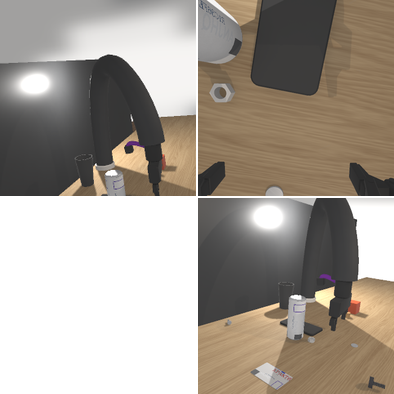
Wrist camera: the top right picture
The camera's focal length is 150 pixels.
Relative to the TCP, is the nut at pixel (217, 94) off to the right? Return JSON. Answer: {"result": false}
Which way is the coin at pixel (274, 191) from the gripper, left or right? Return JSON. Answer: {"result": "left"}
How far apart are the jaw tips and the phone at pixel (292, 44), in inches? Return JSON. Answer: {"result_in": 5}
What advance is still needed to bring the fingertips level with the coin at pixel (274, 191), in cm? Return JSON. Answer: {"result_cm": 5}
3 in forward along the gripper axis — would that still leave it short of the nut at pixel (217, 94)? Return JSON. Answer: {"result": false}
